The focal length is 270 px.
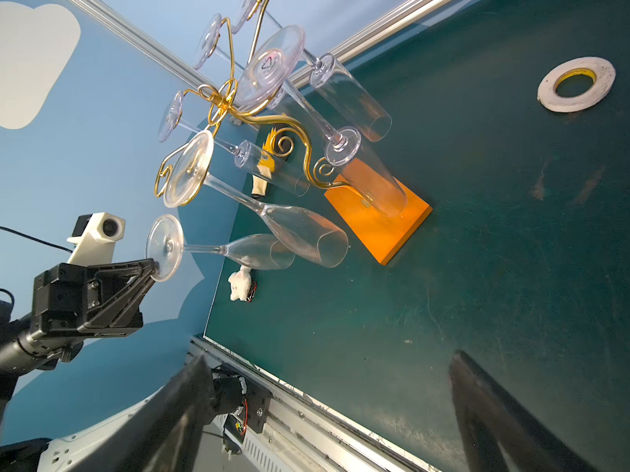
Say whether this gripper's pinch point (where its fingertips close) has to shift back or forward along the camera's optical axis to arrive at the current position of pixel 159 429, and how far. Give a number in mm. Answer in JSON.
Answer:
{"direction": "back", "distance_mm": 26}

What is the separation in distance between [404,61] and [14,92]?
86.8 centimetres

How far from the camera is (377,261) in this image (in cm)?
47.2

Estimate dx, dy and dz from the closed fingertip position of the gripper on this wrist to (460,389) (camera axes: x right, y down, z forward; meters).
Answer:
(0.046, 0.003, -0.009)

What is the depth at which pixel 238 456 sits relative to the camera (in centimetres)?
58.4

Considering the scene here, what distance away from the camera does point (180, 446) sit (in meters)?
0.085

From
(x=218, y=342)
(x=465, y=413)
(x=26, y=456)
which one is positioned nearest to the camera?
(x=465, y=413)

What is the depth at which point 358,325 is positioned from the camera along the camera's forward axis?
18.35 inches

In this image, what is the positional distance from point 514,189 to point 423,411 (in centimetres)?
30.5

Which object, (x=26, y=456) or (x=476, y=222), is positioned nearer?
(x=476, y=222)

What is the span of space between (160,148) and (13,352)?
62.9 cm

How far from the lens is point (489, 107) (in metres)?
0.397

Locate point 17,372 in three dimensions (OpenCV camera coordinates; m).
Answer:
(-0.326, 0.139, 0.314)

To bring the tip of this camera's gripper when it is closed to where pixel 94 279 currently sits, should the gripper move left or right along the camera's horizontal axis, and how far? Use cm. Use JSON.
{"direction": "left", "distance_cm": 24.9}

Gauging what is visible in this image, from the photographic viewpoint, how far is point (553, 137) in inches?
13.02

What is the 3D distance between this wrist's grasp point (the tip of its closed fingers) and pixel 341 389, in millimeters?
413

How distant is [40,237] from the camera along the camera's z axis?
62.8 cm

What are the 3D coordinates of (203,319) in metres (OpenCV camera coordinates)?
(-0.358, 0.250, 0.889)

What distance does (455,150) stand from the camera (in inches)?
16.48

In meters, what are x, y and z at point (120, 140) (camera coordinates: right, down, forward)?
(-0.530, -0.246, 0.724)

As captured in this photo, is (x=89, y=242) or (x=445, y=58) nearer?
(x=89, y=242)

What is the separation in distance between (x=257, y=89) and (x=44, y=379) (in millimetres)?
832

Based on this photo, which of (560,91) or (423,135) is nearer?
(560,91)

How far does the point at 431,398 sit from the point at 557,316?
0.585 feet

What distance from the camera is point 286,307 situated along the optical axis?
1.984 feet

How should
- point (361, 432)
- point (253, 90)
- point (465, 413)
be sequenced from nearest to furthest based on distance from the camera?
1. point (465, 413)
2. point (253, 90)
3. point (361, 432)

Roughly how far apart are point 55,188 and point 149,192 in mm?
193
